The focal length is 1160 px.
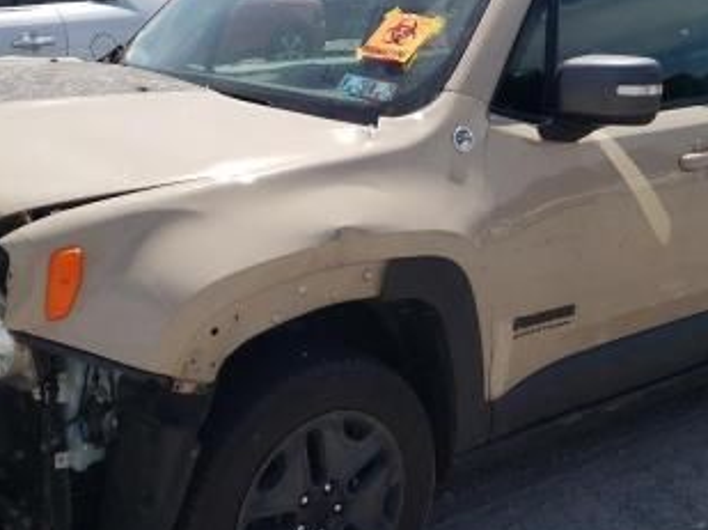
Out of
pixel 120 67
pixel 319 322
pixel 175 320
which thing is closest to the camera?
pixel 175 320

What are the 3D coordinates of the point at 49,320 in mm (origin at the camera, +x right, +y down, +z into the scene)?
(-635, 115, 2441)

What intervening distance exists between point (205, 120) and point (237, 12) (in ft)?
2.94

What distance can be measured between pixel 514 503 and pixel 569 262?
100 cm

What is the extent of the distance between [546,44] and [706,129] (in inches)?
28.9

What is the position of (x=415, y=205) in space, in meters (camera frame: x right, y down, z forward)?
(0.16, -0.15, 2.92)

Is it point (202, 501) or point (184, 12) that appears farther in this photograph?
point (184, 12)

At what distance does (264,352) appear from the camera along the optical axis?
2.84 m

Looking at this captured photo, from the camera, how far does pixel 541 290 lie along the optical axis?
3274 mm

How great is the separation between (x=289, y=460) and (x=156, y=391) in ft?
1.40

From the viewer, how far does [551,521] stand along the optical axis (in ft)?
12.5

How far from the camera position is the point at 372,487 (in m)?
3.03

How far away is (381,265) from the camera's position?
9.30 feet

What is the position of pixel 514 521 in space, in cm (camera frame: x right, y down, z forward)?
(53, 84, 379)

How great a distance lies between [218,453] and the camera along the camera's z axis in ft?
8.76

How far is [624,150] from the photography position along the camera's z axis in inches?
136

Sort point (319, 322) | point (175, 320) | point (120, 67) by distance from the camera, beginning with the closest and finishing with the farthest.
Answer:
point (175, 320), point (319, 322), point (120, 67)

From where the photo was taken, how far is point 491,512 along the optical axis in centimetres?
385

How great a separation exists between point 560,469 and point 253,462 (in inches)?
70.0

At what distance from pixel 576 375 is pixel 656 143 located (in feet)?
2.48

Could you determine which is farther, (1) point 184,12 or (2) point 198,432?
(1) point 184,12

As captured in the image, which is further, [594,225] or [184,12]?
[184,12]

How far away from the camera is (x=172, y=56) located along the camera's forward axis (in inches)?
153
